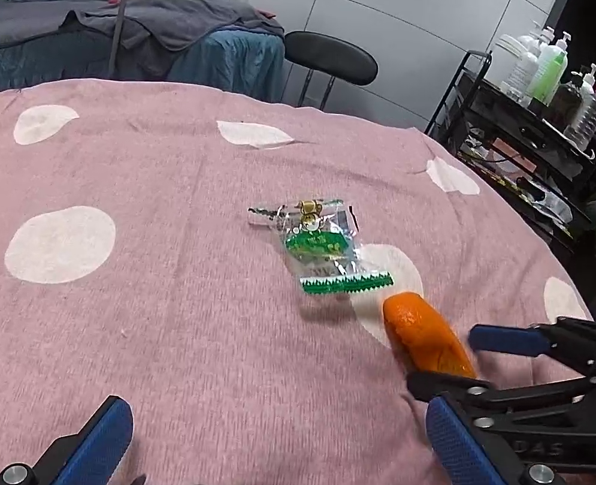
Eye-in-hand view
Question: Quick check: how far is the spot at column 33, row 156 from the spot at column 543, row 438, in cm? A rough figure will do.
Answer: 36 centimeters

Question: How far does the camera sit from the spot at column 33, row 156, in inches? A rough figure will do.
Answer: 9 inches

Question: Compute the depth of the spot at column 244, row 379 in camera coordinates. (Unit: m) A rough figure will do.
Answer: 0.14 meters

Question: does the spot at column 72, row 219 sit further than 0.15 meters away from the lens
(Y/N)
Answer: Y

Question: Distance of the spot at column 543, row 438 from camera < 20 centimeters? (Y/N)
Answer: Y

